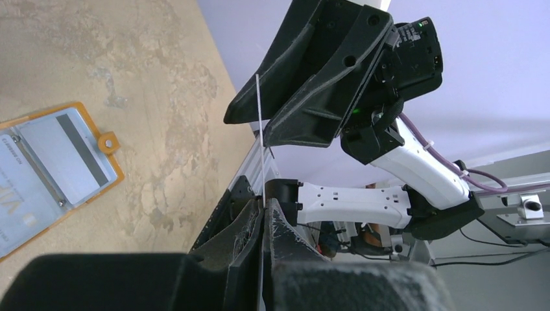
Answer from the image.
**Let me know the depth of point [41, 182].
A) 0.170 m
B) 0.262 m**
B

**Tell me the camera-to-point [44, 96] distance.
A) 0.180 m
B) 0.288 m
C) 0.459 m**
B

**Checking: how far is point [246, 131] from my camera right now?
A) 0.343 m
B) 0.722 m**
B

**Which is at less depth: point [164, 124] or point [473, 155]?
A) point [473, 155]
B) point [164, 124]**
B

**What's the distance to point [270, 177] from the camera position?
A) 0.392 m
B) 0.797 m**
B

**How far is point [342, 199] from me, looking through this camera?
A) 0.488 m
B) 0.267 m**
A

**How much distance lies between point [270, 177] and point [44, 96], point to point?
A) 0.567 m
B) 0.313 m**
A

